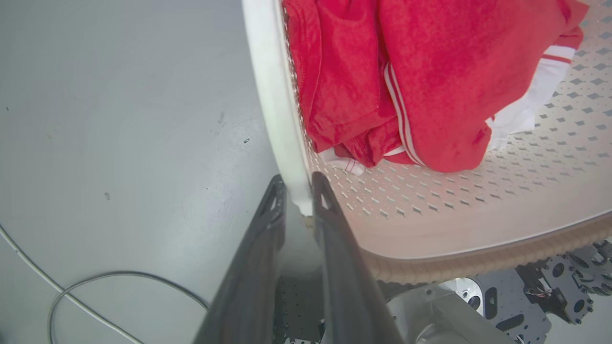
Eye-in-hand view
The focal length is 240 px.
camera proximity the surface at (213, 194) vs the surface at (200, 33) ... the surface at (200, 33)
the surface at (191, 33) vs the surface at (183, 270) closest ... the surface at (191, 33)
the surface at (183, 270) distance from the surface at (200, 33) ... 44 centimeters
